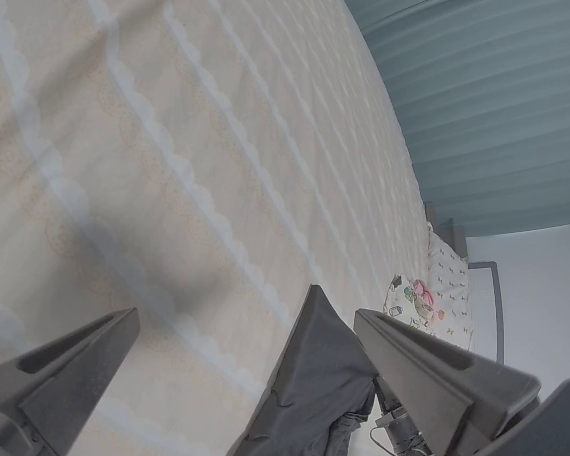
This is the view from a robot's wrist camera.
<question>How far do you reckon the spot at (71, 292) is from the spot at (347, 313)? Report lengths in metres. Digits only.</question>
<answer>0.365</answer>
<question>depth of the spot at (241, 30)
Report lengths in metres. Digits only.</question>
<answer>0.222</answer>
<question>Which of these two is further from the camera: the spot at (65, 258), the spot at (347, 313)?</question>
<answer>spot at (347, 313)</answer>
